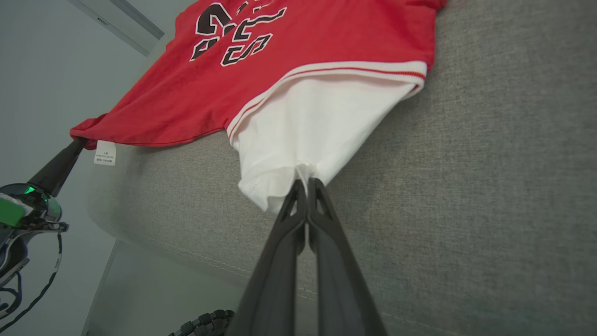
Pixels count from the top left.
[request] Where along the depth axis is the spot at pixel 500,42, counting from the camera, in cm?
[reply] ~11.1 cm
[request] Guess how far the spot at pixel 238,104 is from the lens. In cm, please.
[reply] ~20.2 cm
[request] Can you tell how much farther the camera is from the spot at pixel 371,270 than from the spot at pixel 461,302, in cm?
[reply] ~2.4 cm
